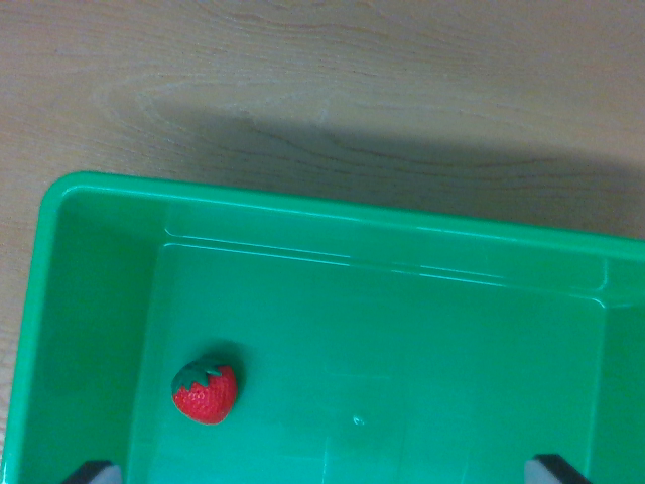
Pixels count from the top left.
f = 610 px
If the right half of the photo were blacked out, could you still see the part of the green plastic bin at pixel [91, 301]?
yes
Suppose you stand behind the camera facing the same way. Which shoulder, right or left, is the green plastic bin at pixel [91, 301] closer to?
left
